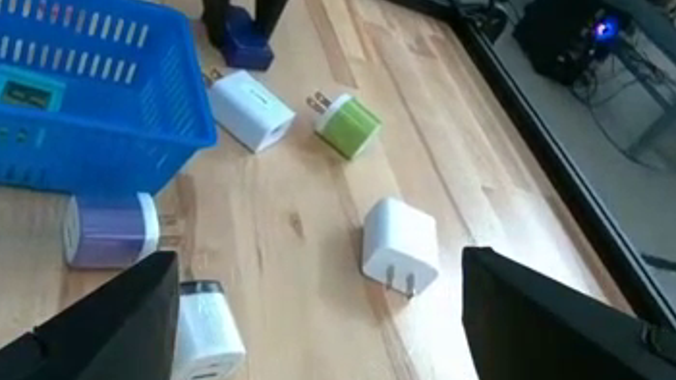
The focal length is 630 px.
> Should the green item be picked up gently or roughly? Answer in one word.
Gently
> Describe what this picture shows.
Several small plug-in chargers in white, green and purple lie on a wooden table near a blue plastic basket, with black gripper fingers at the bottom edge.
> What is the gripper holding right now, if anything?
Nothing
> Quick one: depth of the point at <244, 361> in centimetres? A rough figure will do. Reply in plain English.
The depth of the point at <244, 361> is 29 centimeters.
> How far from the camera would you say the point at <315, 211> is in centimetres? A rough figure will do. Reply in plain English.
The depth of the point at <315, 211> is 38 centimeters.
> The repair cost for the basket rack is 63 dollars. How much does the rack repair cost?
The rack repair costs 63 dollars.
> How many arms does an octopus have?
Eight arms
> Tell me if the blue basket at <8, 64> is nearer to the camera than 70 centimeters.
Yes.
